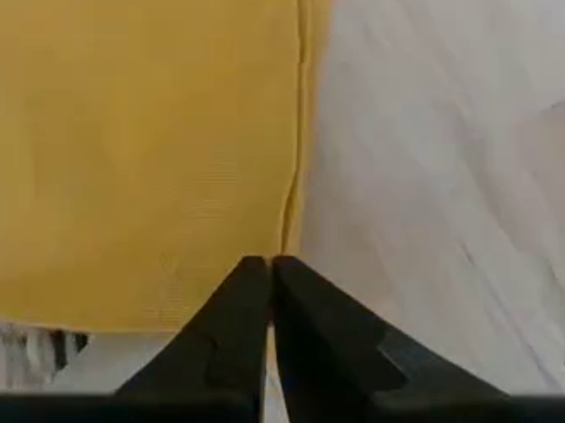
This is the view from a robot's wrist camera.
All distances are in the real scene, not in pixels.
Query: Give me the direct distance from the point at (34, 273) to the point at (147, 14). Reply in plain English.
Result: Straight line: 82 millimeters.
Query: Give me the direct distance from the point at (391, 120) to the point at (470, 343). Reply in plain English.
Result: Straight line: 71 millimeters.
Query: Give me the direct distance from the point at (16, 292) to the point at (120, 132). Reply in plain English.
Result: Straight line: 57 millimeters.
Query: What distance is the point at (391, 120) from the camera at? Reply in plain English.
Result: Its depth is about 166 millimeters.
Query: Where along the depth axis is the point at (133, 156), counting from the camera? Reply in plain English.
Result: Depth: 154 millimeters.
